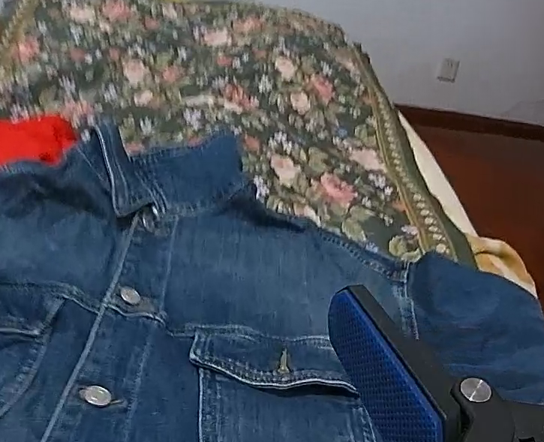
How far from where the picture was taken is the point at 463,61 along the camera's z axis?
1.736 m

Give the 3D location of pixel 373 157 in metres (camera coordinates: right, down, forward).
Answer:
(0.151, -0.086, 0.664)

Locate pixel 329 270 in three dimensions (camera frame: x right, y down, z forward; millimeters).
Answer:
(54, 46, 430)

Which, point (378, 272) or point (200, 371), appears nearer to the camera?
point (200, 371)

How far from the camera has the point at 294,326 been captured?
14.11 inches

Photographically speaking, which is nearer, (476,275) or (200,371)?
(200,371)

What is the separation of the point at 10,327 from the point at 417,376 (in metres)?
0.284

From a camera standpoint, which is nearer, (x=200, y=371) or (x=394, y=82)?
(x=200, y=371)

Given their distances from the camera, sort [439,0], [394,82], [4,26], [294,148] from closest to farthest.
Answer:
[294,148] → [4,26] → [439,0] → [394,82]

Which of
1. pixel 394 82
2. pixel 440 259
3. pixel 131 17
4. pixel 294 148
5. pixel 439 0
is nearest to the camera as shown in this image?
pixel 440 259

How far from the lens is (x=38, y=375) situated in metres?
0.254

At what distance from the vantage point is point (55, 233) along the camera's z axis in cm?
37.9

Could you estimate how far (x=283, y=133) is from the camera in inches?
22.68

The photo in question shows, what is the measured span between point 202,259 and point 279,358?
0.131 metres

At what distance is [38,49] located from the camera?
66.1 cm

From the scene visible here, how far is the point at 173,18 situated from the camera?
2.752 ft

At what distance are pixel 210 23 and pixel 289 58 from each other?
0.210 meters

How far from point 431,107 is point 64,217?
5.847ft

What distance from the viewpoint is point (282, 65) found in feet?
2.382

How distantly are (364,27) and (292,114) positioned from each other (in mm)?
1137

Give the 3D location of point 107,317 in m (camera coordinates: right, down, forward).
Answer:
(-0.111, 0.069, 0.305)

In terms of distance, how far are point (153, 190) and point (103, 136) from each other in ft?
0.241

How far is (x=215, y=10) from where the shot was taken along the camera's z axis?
90.0cm
